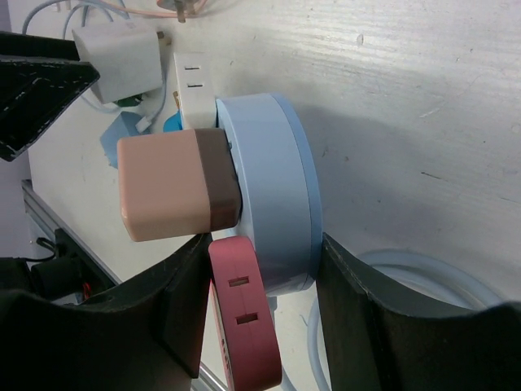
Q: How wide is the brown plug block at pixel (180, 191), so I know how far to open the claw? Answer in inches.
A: 1.7 in wide.
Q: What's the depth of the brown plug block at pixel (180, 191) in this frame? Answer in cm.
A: About 12.1 cm.
